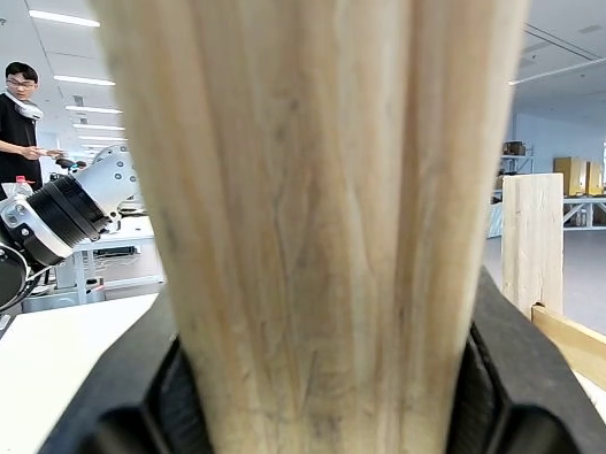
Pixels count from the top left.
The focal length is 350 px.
In camera coordinates, point <116, 169> has a depth of 0.331 metres.
The camera sees point <284, 440> at a depth of 0.062 metres.
In the comparison between point <552, 247> and point <211, 437>, the closer to the camera is point <211, 437>.
Of point <354, 435> and point <590, 333>, the one farther from the camera is point <590, 333>.
The segment joining point <284, 440> and point <116, 169> has a length of 0.329 metres.
distance from point <323, 369> to point <211, 437> is roughly 0.024 metres
In this image, the depth of point <323, 369> is roughly 0.057 metres.
A straight line from point <552, 247> to point <354, 435> would be 0.265 metres long.
